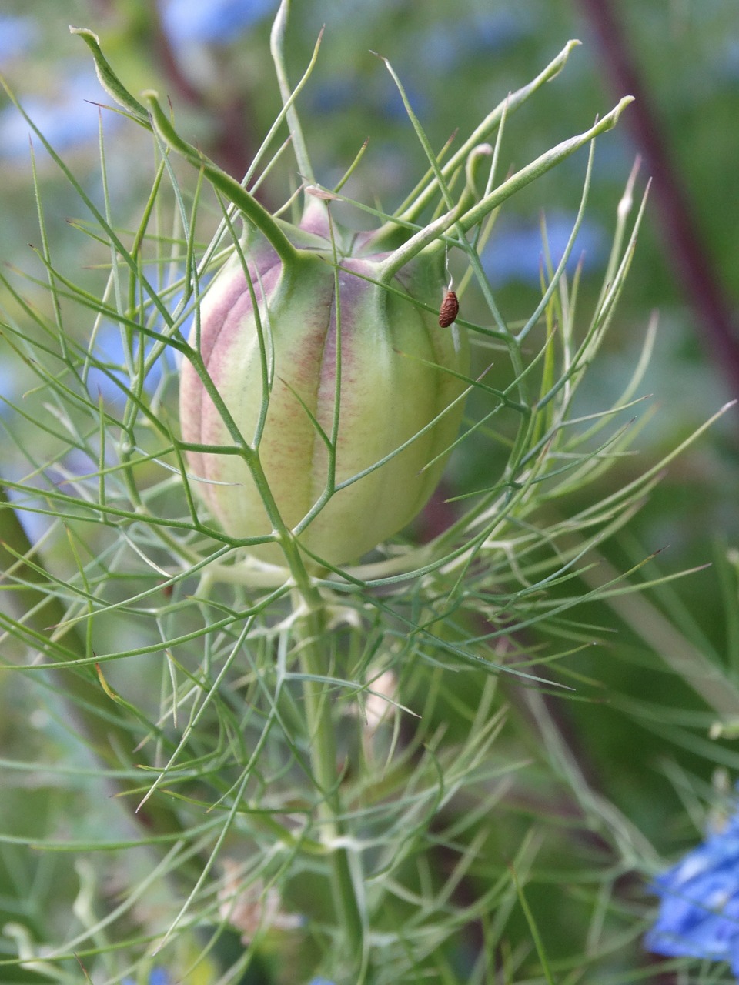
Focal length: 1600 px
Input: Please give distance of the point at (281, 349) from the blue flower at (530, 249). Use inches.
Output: 12.7 in.
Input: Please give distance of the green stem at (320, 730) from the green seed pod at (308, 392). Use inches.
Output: 1.4 in.
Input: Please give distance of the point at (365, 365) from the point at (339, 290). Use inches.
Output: 0.2 in.
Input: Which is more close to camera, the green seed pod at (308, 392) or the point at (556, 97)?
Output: The green seed pod at (308, 392).
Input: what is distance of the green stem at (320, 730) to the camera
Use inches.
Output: 5.5 in.
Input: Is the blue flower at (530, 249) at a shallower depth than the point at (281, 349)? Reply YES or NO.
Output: NO.
